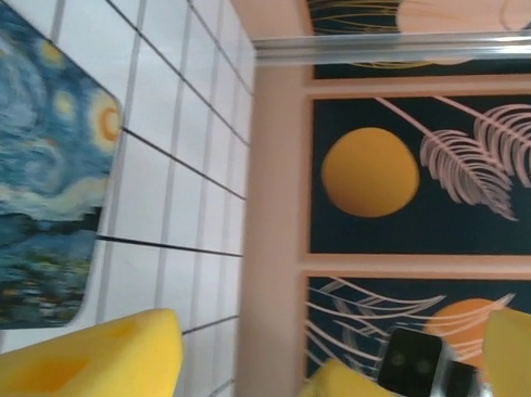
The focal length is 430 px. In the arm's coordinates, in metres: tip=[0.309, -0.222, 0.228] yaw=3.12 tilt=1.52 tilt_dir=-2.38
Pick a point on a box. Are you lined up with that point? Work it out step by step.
Box: pixel (35, 192)
Where the gripper would land if lowered vertically: left of the image
Error right in the image ≈ 0.075 m
Error up in the image ≈ 0.056 m
Image right, in the arm's axes = (cos(yaw), sin(yaw)) = (cos(3.12), sin(3.12)) = (-1.000, 0.022)
Image up, in the arm's axes = (-sin(yaw), cos(yaw)) = (-0.022, -1.000)
Move = error right × image right + error up × image up = 0.075 × (-1.000, 0.022) + 0.056 × (-0.022, -1.000) = (-0.076, -0.054) m
New position = tip + move = (0.309, -0.222) + (-0.076, -0.054) = (0.233, -0.276) m
Distance to move = √((-0.076)² + (-0.054)²) = 0.093 m
Lined up (within 0.02 m)? 0.093 ≥ 0.02, so no
